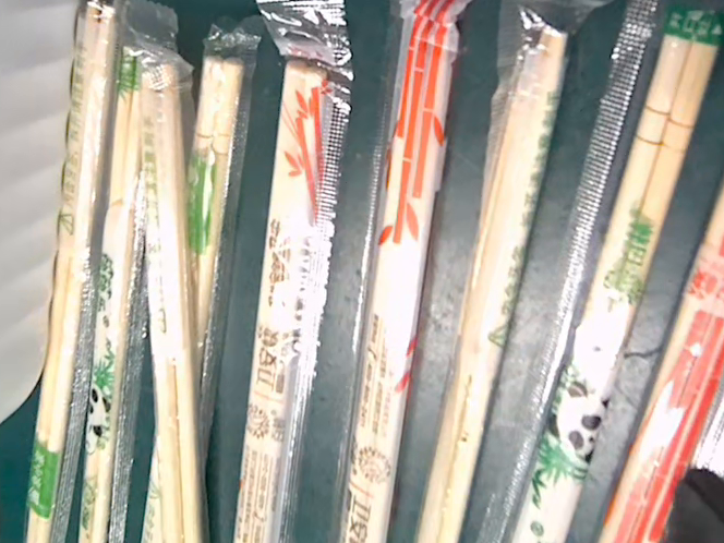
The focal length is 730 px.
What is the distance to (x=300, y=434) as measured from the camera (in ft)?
0.724

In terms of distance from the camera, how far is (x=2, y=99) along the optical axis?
0.183 metres

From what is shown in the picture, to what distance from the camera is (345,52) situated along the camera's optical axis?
0.175 meters

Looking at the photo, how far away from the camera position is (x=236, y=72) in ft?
0.621

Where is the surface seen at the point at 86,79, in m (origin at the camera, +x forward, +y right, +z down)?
(0.209, -0.083, -0.054)

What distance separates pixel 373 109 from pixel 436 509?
0.099 meters

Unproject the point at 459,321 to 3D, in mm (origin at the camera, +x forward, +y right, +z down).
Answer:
(189, 23, 9)

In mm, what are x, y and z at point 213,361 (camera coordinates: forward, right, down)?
(228, -46, 23)

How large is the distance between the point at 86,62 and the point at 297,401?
4.36 inches

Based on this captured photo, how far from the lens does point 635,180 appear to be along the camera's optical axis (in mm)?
159

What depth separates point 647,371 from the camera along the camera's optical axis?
0.175 meters

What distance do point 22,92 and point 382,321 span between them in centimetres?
11.3

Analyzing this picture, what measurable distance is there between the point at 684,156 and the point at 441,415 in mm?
84

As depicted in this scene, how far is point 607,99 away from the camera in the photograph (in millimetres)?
156

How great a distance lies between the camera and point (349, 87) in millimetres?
178

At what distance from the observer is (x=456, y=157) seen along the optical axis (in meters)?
0.175

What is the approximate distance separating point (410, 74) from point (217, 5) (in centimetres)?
5.7
